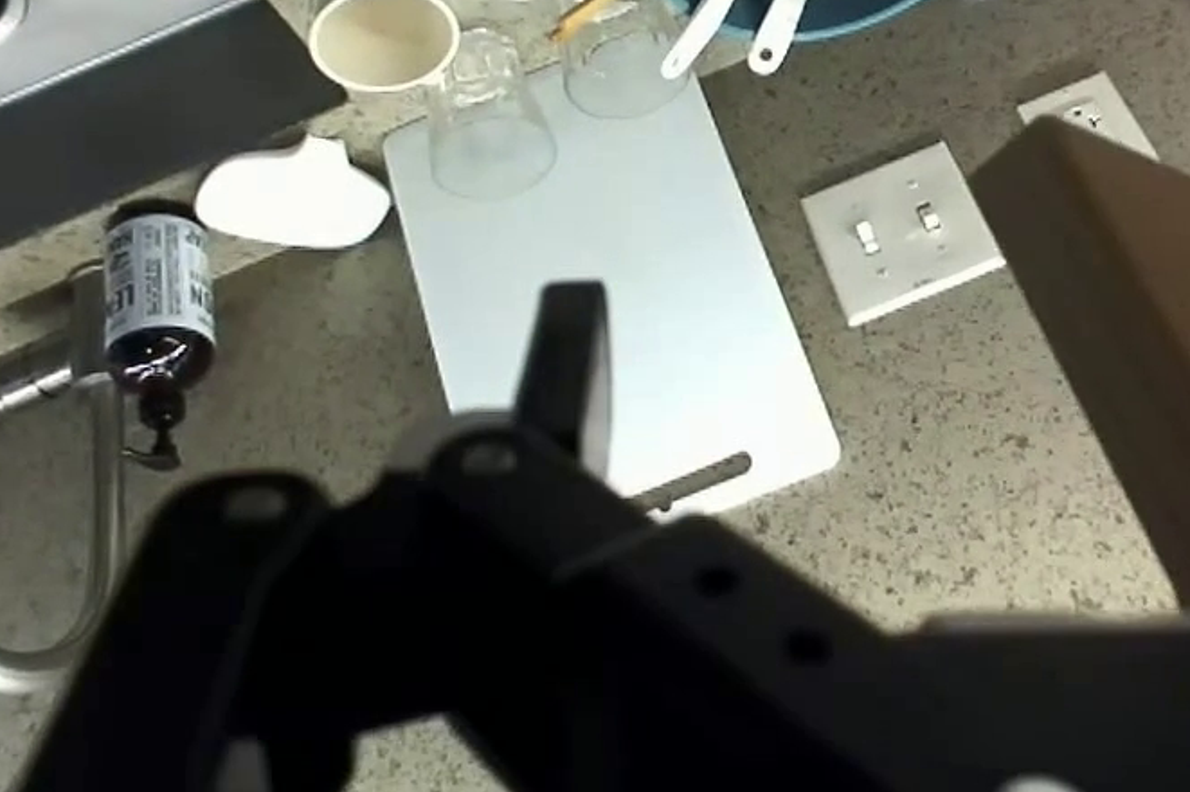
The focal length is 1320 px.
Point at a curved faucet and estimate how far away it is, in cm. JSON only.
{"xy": [58, 366], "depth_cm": 101.4}
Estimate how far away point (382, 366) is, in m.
1.000
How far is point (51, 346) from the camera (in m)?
1.028
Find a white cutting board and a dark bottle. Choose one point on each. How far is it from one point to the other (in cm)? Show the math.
White cutting board: pixel (634, 218), depth ≈ 93.8 cm
Dark bottle: pixel (153, 236), depth ≈ 97.6 cm
Difference in the image plane ≈ 35.8 cm
Depth difference = 97.6 − 93.8 = 3.8 cm
Straight-line distance = √(difference in the image plane² + depth difference²) = √(35.8² + 3.8²) = 36.0 cm
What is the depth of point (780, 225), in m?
0.967
